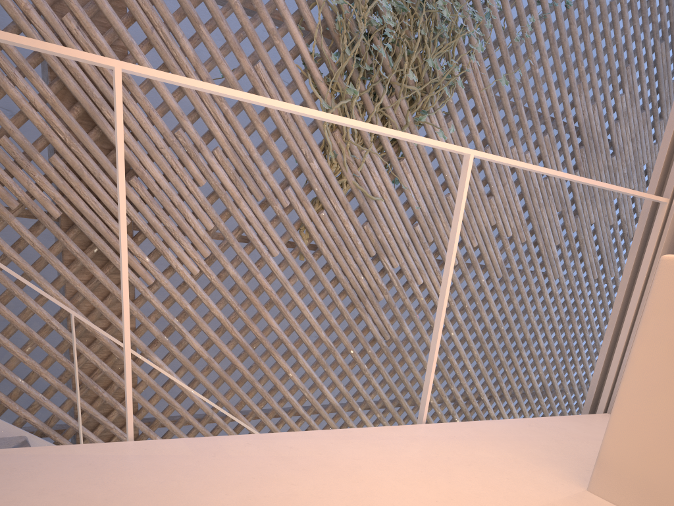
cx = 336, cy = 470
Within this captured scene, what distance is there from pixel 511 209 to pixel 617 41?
1055 millimetres

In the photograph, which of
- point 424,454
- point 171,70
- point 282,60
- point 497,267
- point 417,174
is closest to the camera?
point 424,454

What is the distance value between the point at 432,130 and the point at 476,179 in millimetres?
382

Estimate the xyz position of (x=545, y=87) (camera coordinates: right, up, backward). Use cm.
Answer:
(162, 296, -420)

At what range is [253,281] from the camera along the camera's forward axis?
372 cm

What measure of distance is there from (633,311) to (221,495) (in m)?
1.11

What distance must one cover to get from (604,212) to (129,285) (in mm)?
2928

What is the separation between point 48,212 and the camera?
183 centimetres

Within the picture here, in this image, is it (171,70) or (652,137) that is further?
(652,137)

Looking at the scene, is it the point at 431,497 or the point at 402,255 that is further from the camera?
the point at 402,255

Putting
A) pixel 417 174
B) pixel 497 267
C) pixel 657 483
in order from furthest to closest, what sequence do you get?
pixel 497 267, pixel 417 174, pixel 657 483

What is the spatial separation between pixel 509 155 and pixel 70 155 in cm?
211

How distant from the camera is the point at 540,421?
122 cm

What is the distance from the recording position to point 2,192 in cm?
169

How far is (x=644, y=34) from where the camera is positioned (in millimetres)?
3013

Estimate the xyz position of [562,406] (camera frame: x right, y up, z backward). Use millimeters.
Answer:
(1634, 469, -3925)

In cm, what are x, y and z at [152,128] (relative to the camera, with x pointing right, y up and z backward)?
(-63, 117, -185)

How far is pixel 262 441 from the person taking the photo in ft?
2.94

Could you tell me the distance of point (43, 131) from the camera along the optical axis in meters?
1.70

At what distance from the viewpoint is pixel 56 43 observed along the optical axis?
163 centimetres

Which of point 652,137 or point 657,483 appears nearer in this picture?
point 657,483

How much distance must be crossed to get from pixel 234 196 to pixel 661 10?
281 cm

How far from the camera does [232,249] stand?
11.7ft
